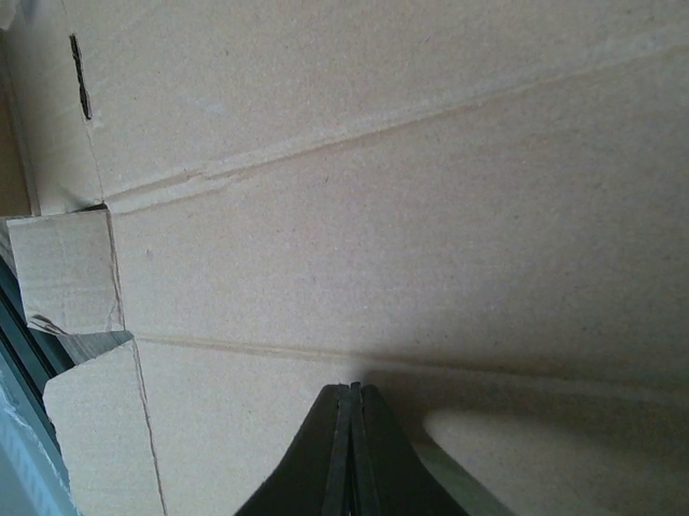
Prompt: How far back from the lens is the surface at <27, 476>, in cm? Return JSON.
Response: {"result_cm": 26.0}

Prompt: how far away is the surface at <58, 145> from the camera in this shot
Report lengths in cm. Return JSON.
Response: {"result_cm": 17.5}

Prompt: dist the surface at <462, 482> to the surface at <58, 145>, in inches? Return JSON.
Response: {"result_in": 7.6}

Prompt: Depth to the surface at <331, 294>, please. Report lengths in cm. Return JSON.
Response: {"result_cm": 9.8}

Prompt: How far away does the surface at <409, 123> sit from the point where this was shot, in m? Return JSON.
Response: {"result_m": 0.080}

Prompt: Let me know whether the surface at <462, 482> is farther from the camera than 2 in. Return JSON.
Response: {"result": true}

